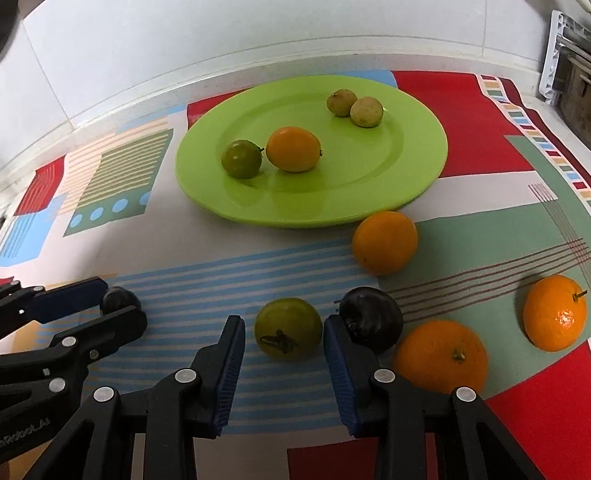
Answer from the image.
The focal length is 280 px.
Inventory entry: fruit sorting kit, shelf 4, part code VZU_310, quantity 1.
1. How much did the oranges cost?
Can't tell from the photo.
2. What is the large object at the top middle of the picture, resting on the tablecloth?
A green plate.
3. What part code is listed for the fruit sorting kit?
The part code listed is VZU_310.
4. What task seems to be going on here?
A robot seems to be picking up fruit and putting it on a plate.
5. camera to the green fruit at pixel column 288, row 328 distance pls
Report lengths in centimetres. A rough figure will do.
About 11 cm.
